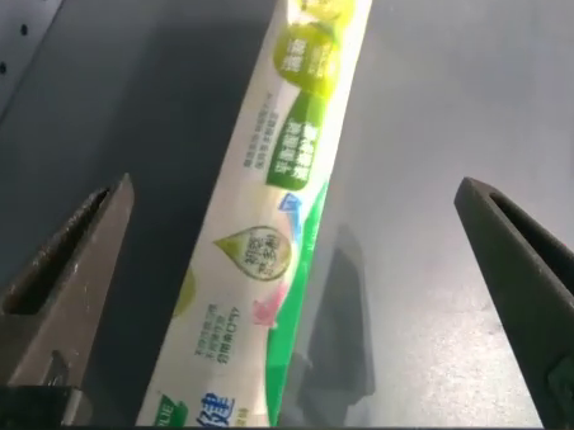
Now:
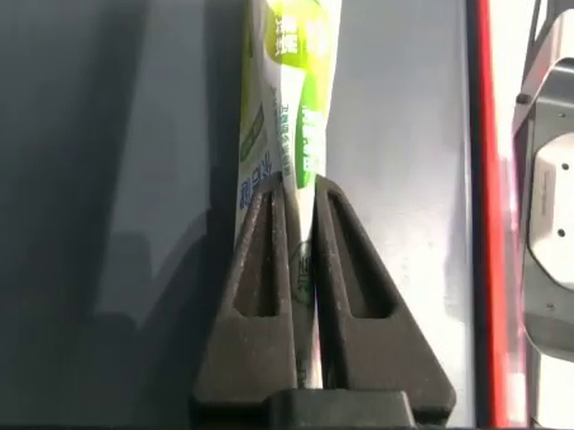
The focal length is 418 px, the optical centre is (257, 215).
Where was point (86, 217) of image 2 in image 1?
hidden
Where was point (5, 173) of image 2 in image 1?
[161, 151]
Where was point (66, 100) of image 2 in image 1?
[219, 96]
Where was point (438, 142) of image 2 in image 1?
[566, 170]
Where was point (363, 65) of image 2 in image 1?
[492, 93]
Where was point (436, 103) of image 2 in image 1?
[563, 134]
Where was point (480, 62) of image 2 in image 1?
out of view
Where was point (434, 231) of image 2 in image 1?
hidden
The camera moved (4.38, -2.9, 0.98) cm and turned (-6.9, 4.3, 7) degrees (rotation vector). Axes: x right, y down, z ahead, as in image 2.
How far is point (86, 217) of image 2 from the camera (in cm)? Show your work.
Match in image 1: hidden, so can't triangulate
Depth by eye ~ 17.7 cm
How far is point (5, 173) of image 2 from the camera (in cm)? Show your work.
Match in image 1: (161, 151)
Lens distortion: small
Corrected for the turn = (161, 151) rotated by (6.9, -4.3, -7) degrees = (114, 111)
Disparity in x = 114 - 5 = 109 px
Pixels from centre = 114 - 257 = -143 px
Depth = (focal length * move right - pixels from centre * move ahead) / disparity = (418 * 4.38 - (-143) * 0.98) / 109 = (1830.84 - (-140.14)) / 109 = 1970.98 / 109 = 18.1 cm
